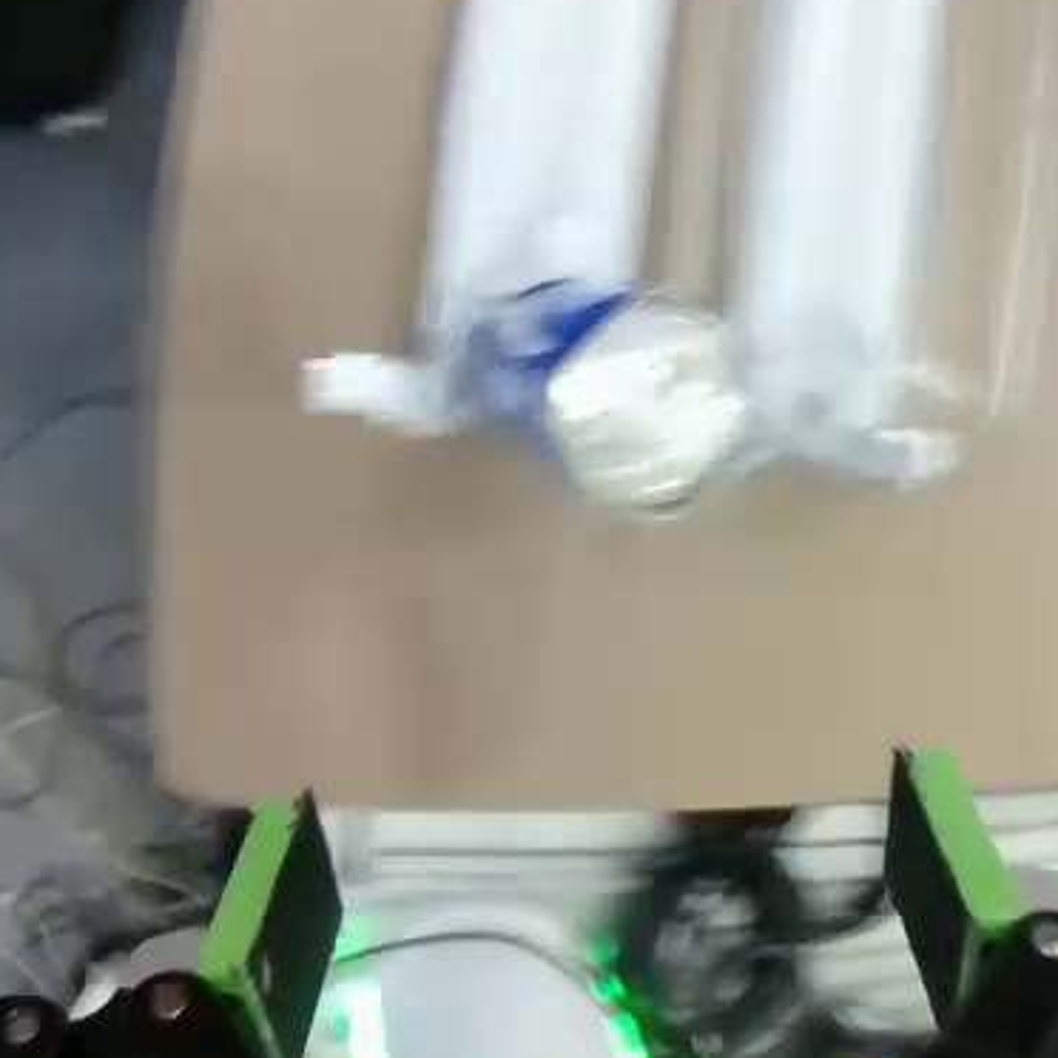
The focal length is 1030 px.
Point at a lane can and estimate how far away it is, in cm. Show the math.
Location: (621, 382)
Endpoints: (563, 471), (652, 293)
Size in pixels = sqrt((652 - 563)^2 + (471 - 293)^2) = 199 px
Real size: about 4.4 cm
Depth = focal length * real size / size in pixels = 1030 * 4.4 / 199 = 22.8 cm
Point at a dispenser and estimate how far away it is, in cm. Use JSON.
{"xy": [558, 35], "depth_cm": 33.1}
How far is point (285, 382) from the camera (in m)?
0.337
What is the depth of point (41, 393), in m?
1.144
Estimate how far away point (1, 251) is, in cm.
108.9
